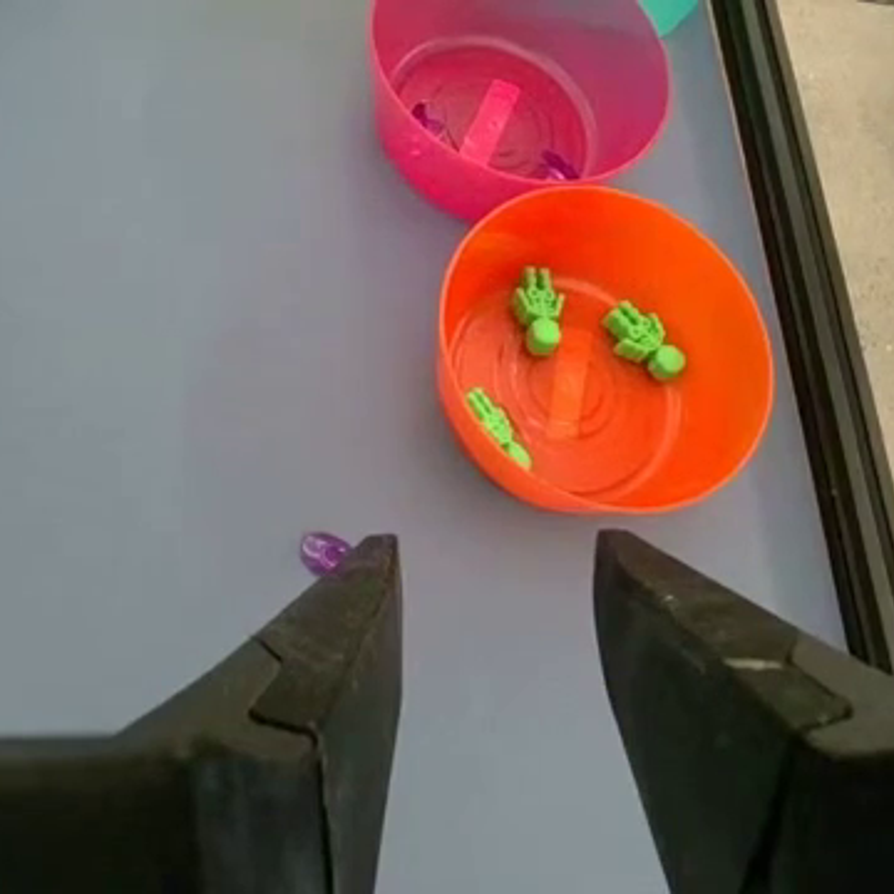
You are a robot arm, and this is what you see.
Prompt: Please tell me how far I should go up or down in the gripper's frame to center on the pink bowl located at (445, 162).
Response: up: 4.8 centimetres

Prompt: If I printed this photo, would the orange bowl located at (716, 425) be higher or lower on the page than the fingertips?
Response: higher

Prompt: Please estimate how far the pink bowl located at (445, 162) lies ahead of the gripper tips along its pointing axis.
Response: approximately 21.3 centimetres

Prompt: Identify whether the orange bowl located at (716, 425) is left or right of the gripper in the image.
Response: right

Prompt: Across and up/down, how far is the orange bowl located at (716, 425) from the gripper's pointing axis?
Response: right: 9.6 centimetres / down: 4.0 centimetres

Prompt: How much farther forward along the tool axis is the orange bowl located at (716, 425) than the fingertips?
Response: approximately 17.6 centimetres

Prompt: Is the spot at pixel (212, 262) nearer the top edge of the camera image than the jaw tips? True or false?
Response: true

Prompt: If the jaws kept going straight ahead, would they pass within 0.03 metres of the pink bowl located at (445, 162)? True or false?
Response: false

